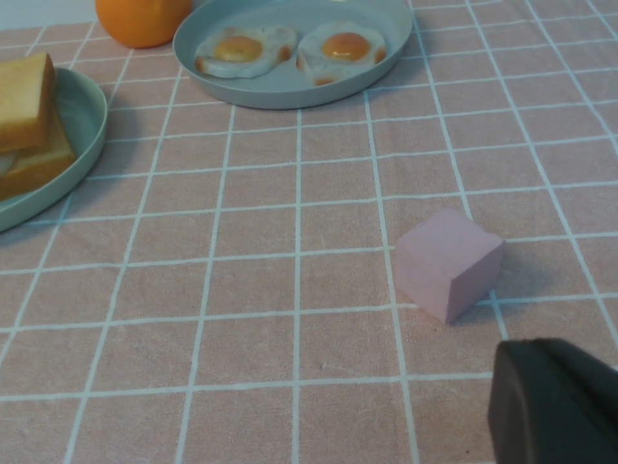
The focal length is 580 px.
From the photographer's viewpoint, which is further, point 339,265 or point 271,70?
point 271,70

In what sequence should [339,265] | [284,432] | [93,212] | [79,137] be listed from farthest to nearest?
[79,137] → [93,212] → [339,265] → [284,432]

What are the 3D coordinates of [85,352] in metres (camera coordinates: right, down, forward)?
(-0.109, 0.059, 0.282)

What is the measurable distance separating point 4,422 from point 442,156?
0.914 feet

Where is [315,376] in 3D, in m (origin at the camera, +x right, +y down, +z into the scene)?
(0.003, 0.065, 0.262)

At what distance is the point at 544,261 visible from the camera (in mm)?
301

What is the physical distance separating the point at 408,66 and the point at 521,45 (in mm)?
90

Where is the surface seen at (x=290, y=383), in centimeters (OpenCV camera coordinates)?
(-0.8, 6.8, 26.1)

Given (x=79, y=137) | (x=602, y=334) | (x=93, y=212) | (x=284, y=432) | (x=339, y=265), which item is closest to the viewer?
(x=284, y=432)

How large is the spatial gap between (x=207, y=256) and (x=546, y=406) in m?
0.251

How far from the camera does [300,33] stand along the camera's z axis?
493 mm

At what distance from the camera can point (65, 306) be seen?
0.304 m

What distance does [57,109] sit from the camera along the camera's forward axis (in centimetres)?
43.0

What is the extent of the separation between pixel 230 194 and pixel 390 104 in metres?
0.138

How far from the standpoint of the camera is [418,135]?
38.6 cm

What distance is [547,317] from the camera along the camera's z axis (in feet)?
0.905

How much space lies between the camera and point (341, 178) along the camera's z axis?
362 mm

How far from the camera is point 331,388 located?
0.257m

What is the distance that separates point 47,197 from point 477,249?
250mm

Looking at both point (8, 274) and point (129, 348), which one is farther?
point (8, 274)

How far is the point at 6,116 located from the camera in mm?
353

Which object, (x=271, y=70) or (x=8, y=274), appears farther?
(x=271, y=70)

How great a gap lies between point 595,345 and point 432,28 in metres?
0.318
